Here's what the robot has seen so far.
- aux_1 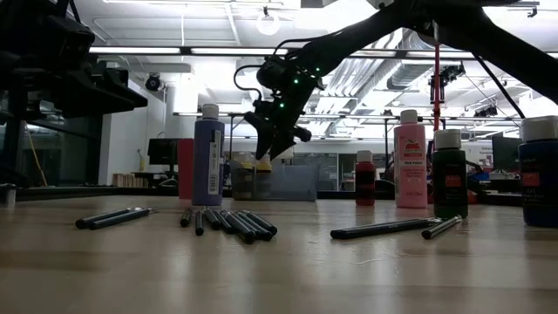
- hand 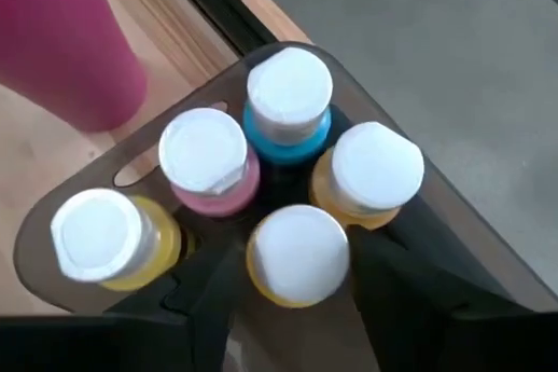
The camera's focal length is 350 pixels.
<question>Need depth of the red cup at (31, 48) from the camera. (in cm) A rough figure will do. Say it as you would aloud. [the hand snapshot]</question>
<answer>Fourteen centimetres.</answer>
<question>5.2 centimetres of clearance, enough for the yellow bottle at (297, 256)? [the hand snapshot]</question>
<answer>Yep.</answer>
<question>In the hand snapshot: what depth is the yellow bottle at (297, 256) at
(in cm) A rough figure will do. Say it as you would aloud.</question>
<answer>Nine centimetres.</answer>
